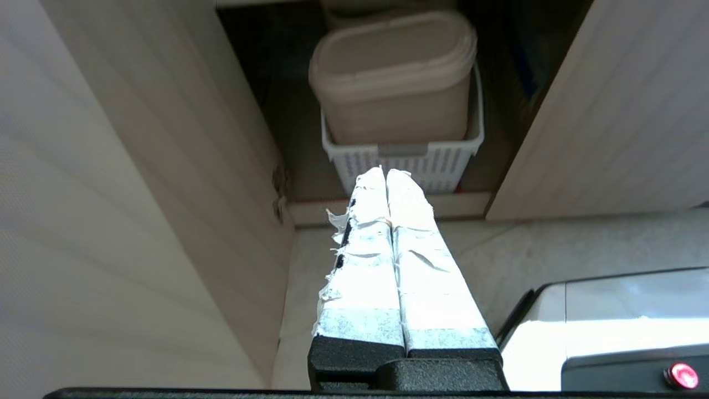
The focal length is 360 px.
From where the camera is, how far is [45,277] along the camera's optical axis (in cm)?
22.3

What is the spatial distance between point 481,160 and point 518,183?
0.124 m

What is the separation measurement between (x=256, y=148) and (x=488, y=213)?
45.4 cm

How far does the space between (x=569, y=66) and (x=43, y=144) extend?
0.476 m

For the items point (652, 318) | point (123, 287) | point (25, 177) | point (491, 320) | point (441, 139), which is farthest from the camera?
point (491, 320)

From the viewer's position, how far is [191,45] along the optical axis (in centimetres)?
38.3

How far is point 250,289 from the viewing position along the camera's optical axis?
0.529 metres

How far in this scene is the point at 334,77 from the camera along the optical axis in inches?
20.03

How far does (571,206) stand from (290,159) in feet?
1.926

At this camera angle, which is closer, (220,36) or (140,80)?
(140,80)

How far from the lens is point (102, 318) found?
0.870 feet

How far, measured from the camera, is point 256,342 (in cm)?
55.6

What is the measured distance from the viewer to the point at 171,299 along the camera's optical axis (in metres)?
0.345

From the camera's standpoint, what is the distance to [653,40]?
1.202 feet

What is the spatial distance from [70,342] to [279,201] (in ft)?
1.439

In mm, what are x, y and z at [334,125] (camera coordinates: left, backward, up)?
(35, -583, 125)

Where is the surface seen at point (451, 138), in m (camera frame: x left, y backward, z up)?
(-0.155, -0.588, 0.104)

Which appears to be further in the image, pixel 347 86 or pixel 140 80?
pixel 347 86

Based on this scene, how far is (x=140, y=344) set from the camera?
12.02 inches

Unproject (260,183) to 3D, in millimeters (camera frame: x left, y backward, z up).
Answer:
(152, -570, 31)

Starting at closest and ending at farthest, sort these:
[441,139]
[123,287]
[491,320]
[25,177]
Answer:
1. [25,177]
2. [123,287]
3. [441,139]
4. [491,320]

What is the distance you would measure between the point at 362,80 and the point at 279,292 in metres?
0.402

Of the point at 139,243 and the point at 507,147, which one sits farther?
the point at 507,147
